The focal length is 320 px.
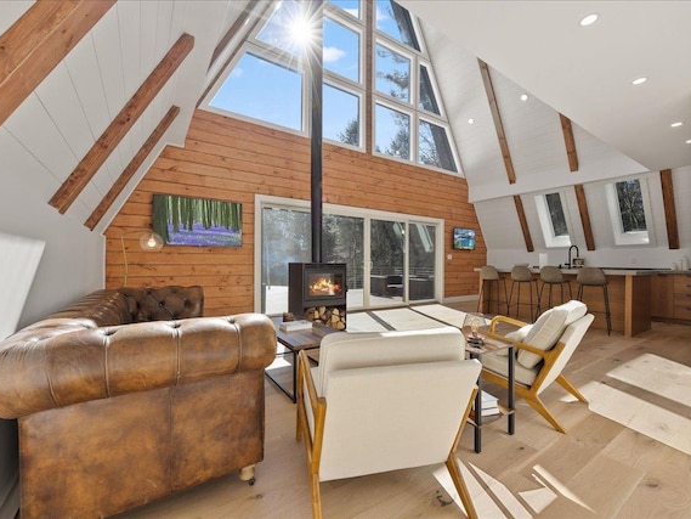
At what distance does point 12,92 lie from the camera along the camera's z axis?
987 mm

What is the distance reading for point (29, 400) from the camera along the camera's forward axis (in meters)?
1.02

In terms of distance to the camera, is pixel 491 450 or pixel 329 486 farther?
pixel 491 450

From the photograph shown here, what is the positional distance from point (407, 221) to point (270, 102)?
3.58 metres

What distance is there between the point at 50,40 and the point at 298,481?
6.77ft

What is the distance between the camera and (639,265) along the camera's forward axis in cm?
663

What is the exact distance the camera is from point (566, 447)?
6.57ft

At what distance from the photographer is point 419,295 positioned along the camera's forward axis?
24.2ft

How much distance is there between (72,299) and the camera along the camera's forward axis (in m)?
2.55

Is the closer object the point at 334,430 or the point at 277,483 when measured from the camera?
the point at 334,430

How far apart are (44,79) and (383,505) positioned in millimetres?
2230

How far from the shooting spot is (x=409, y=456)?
147 cm

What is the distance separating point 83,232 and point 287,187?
305cm

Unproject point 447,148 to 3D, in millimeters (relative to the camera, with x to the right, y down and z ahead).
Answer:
(2460, -2686, 8011)

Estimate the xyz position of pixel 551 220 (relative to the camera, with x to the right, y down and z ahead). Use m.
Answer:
(4.66, -0.88, 7.57)

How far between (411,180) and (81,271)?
6033 millimetres

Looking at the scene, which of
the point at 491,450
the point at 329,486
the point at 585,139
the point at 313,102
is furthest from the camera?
the point at 585,139

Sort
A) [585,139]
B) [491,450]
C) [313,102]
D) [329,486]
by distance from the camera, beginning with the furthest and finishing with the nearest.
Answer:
[585,139], [313,102], [491,450], [329,486]

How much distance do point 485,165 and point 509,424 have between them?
6.75 meters

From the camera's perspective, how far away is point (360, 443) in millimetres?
1368

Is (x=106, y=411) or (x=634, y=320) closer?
(x=106, y=411)

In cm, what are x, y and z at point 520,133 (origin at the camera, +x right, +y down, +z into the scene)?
(348, -253, 666)

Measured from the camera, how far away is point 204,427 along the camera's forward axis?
137cm
